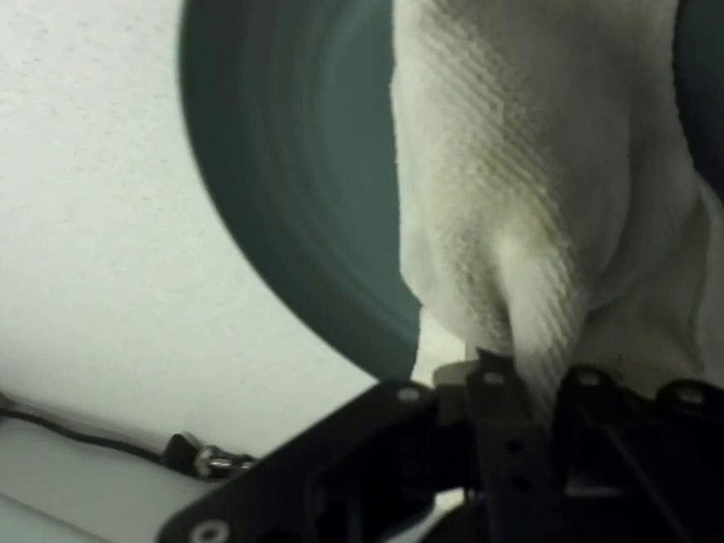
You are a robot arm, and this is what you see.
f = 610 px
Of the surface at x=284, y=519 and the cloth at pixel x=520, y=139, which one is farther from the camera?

the cloth at pixel x=520, y=139

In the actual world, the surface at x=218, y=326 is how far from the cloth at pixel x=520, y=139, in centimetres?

31 centimetres

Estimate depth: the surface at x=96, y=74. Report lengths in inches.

11 inches

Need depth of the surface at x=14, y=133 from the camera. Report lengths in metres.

0.35 metres

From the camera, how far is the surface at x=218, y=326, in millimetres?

409 millimetres

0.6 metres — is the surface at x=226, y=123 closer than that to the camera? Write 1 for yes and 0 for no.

1

